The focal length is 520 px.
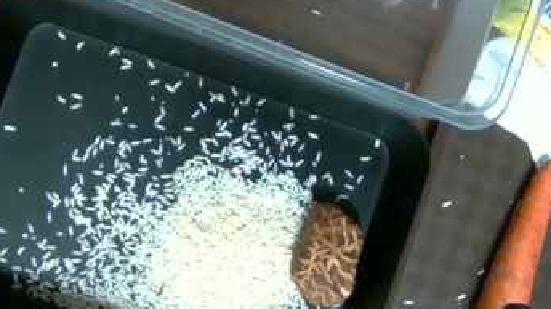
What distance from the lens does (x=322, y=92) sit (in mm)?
326

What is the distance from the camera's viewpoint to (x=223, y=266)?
1.088 ft

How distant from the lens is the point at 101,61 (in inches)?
12.70

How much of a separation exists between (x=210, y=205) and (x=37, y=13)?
160 millimetres

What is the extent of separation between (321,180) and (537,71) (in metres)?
0.156

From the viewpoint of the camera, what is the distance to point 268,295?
0.336 meters

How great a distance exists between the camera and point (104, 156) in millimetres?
322

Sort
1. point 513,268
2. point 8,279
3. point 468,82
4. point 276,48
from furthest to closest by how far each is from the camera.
point 513,268 > point 8,279 > point 468,82 > point 276,48

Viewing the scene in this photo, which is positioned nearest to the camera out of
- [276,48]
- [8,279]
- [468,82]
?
[276,48]

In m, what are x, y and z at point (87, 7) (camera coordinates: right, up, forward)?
(-0.113, 0.088, 0.304)

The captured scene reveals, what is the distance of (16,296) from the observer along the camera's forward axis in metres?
0.313

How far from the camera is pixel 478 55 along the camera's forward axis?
29.4 centimetres

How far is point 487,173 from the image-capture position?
36.1 cm

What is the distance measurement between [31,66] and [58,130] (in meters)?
0.044

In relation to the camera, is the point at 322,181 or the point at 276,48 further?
the point at 322,181

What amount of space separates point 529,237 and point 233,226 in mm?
192

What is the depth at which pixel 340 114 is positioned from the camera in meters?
0.341

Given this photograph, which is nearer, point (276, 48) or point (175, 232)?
point (276, 48)

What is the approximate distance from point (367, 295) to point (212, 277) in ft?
0.325

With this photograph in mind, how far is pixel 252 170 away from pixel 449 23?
16.2 centimetres

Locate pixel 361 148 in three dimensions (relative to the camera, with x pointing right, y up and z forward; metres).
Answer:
(0.056, 0.004, 0.348)

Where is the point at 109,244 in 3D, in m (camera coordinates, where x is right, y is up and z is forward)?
(-0.104, -0.056, 0.322)

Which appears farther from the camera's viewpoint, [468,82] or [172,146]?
[172,146]
